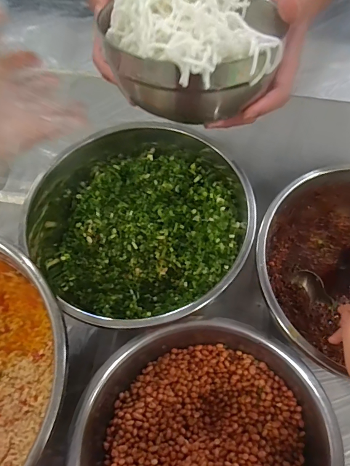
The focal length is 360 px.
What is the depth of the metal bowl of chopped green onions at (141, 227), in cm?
61.2
